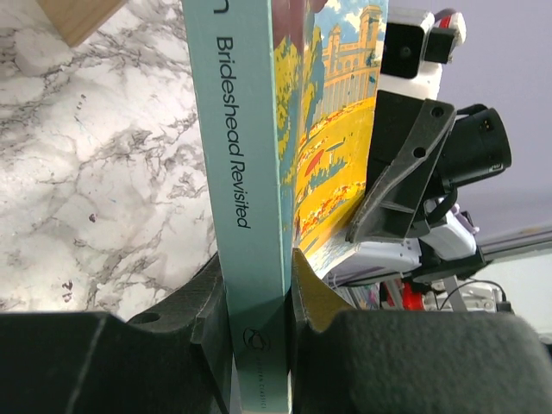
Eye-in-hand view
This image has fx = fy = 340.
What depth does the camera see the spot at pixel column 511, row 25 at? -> I'd estimate 21.7 in.
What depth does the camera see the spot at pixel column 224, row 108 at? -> I'd estimate 3.0 in.
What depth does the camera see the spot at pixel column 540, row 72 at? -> I'd estimate 22.5 in.
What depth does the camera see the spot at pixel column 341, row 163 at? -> I'd estimate 6.8 in.
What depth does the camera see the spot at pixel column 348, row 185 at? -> I'd estimate 7.4 in.
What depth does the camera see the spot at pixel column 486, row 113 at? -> I'd estimate 11.1 in.
